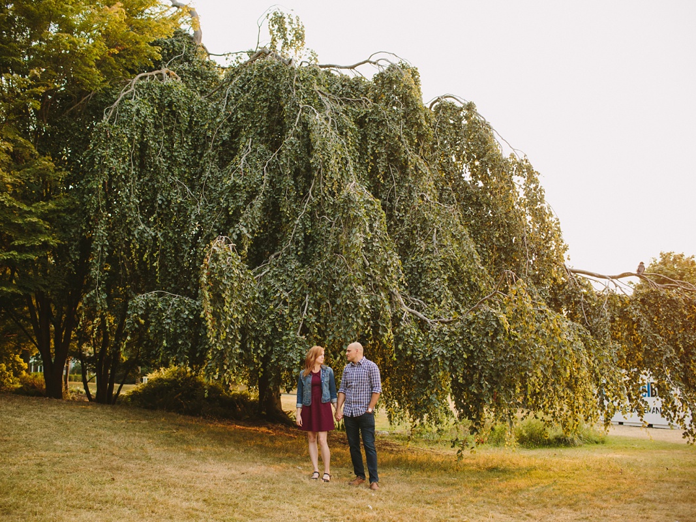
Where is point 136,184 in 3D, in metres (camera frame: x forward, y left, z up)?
(7.12, 3.11, 1.13)

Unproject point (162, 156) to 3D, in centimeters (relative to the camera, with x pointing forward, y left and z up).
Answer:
(755, 289, 162)

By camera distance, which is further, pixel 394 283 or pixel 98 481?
pixel 394 283

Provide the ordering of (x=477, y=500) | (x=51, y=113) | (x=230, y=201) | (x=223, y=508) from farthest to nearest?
(x=51, y=113)
(x=230, y=201)
(x=477, y=500)
(x=223, y=508)

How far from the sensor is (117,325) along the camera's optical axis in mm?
9371

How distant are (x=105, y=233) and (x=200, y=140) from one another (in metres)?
2.38

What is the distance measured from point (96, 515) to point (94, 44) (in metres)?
6.74

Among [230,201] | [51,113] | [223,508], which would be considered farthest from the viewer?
[51,113]

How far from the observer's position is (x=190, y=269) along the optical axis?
7.29 meters

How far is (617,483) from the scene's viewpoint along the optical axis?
5641 mm

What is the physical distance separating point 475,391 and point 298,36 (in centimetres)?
669

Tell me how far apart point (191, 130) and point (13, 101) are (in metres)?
2.52

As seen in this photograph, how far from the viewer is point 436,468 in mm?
6270

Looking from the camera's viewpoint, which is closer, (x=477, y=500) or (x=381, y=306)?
(x=477, y=500)

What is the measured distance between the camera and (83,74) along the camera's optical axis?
7431mm

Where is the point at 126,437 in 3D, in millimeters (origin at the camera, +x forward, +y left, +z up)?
(6182, 2834, -2255)

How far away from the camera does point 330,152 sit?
6.77 metres

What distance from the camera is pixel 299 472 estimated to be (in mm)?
5351

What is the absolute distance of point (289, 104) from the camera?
7487mm

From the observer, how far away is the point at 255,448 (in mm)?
6692

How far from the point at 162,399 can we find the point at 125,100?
20.5 ft

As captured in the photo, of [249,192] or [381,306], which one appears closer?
[381,306]

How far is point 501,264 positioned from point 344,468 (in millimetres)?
4251
